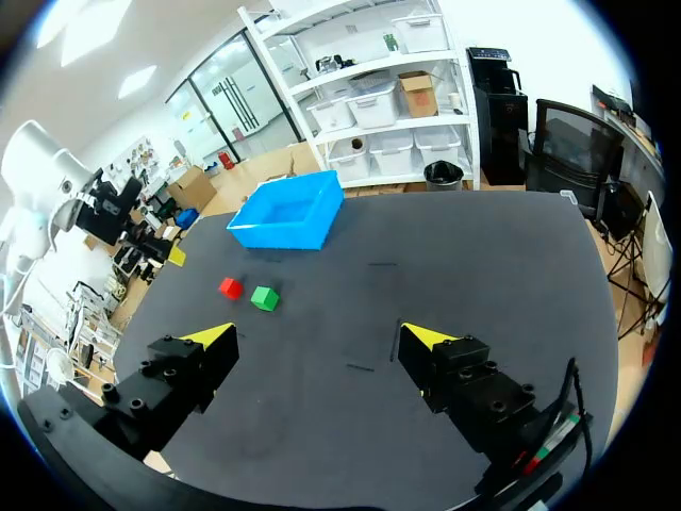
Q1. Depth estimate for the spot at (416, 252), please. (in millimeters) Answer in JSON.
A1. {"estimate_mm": 328}

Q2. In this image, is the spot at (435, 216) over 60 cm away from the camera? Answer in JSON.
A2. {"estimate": false}

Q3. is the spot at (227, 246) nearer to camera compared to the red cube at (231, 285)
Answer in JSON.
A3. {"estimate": false}

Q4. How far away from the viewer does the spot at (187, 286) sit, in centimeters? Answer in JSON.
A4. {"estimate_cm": 51.3}

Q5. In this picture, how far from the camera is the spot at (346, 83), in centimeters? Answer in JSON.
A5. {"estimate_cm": 144.7}

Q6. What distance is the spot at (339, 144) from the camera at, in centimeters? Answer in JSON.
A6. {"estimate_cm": 158.2}

